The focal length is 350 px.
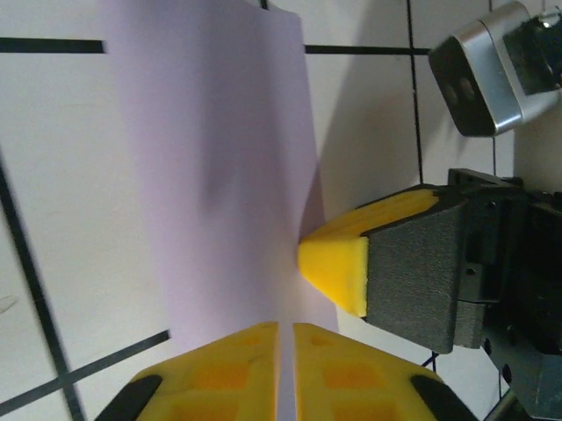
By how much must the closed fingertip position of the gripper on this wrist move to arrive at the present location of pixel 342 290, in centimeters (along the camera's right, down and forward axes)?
(2.3, -0.3, 4.2)

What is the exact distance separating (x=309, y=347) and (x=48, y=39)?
4.35 inches

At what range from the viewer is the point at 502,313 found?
128 millimetres

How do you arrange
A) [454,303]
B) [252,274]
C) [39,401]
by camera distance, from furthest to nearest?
[252,274], [454,303], [39,401]

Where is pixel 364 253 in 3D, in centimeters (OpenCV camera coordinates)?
(3.1, 1.5, 12.8)

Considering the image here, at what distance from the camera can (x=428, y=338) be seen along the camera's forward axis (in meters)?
0.130

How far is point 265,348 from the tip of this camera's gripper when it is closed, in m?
0.020

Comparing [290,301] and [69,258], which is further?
[290,301]

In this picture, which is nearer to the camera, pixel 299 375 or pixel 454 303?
pixel 299 375

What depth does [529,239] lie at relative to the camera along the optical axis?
123 millimetres

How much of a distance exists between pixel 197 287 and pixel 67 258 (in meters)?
0.045

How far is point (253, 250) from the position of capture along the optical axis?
146mm

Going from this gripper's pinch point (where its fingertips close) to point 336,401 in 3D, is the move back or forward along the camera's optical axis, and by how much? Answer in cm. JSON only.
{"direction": "back", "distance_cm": 3.6}

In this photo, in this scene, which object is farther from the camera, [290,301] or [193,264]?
[290,301]

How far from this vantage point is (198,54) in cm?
12.5

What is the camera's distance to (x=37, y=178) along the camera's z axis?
0.330 feet

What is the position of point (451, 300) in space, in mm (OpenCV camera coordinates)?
(62, 32, 125)

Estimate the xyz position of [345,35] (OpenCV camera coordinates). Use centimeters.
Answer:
(3.2, -8.6, 16.7)

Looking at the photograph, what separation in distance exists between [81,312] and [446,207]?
0.127m

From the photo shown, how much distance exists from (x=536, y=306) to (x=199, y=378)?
11.0 centimetres

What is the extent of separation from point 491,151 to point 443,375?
0.172m

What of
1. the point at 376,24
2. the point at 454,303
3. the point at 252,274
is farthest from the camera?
the point at 376,24

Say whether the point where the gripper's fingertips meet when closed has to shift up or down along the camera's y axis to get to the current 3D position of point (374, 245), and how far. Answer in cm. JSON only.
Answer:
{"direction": "up", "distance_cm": 2.2}

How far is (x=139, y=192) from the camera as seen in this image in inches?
4.62

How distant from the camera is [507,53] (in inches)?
4.54

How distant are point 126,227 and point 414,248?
10.0cm

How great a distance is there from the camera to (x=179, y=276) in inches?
5.05
